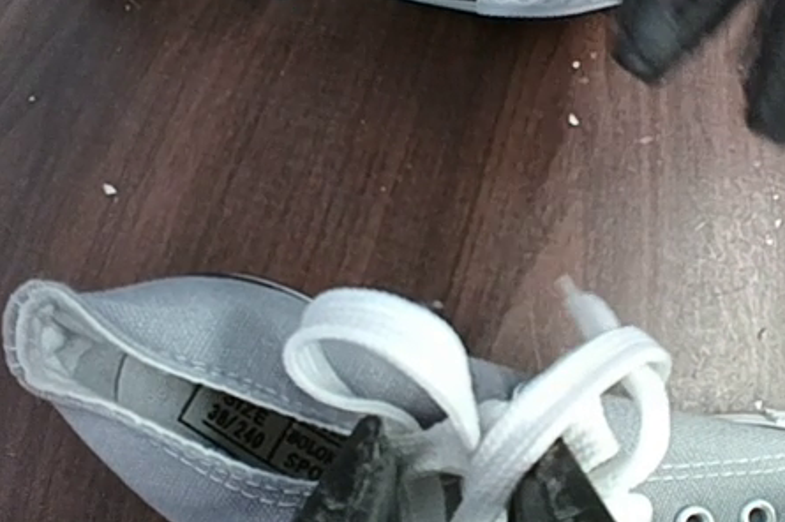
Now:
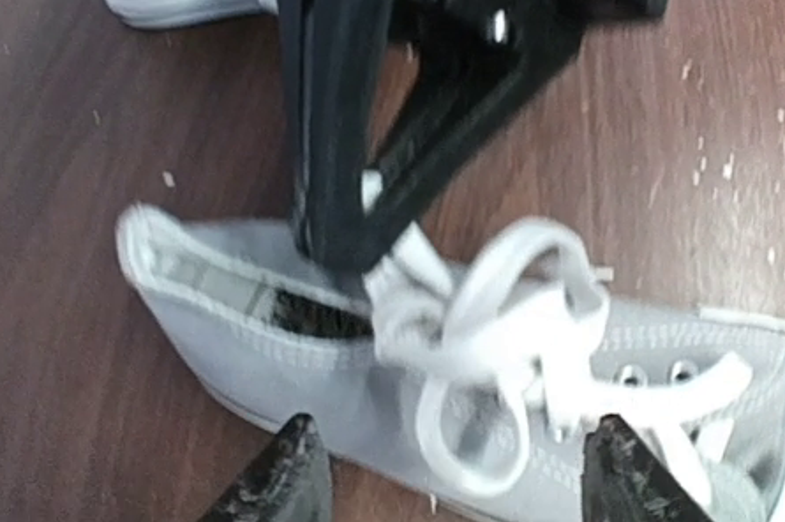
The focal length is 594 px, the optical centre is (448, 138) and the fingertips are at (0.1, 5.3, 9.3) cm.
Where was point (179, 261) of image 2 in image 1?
[87, 347]
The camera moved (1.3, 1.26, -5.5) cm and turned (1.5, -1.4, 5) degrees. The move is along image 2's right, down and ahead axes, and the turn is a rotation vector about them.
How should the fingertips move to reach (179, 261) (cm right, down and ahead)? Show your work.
In image 1: (87, 347)
Lens distortion: too large to triangulate
Depth by eye ≈ 14.2 cm
Right of the camera ≈ -7.0 cm
Down from the camera ≈ 3.2 cm
Offset = (right, down, depth) - fingertips = (-7.0, 3.2, 14.2) - (0.1, 5.3, 9.3) = (-7.1, -2.1, 4.9) cm
Between the fingers? no
